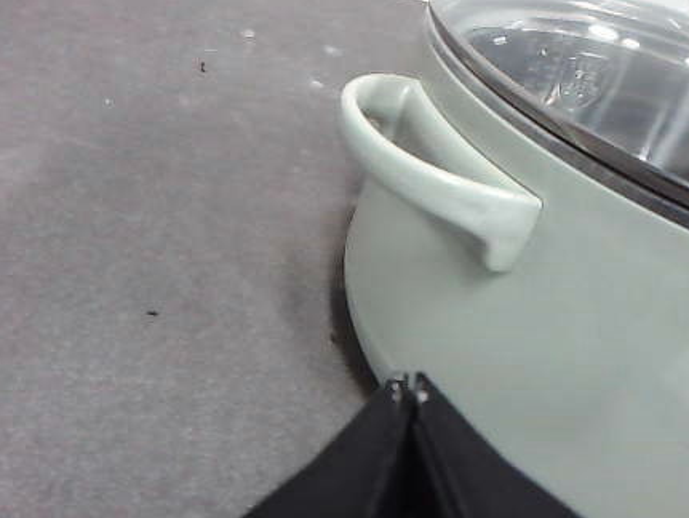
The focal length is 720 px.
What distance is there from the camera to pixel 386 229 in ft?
0.899

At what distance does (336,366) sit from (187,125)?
19.7 cm

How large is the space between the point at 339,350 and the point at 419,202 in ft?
0.361

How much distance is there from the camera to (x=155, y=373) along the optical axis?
0.273 meters

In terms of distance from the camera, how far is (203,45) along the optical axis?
52.2 centimetres

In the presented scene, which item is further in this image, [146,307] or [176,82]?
[176,82]

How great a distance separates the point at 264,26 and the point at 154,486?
43.1cm

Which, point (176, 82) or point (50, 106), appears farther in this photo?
point (176, 82)

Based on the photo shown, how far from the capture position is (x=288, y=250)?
0.351 meters

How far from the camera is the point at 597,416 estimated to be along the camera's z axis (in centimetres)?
21.0

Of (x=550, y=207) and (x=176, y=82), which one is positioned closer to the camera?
(x=550, y=207)

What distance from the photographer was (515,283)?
0.214m

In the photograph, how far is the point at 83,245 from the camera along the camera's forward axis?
32.1 centimetres

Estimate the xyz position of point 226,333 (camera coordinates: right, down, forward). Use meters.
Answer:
(-0.047, 0.030, 0.297)

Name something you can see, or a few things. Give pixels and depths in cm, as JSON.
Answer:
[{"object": "steamer", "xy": [605, 360], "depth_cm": 20.2}]

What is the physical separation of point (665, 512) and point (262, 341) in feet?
0.526

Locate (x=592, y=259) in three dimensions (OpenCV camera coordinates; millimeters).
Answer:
(68, 0, 195)

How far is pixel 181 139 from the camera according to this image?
0.410 m
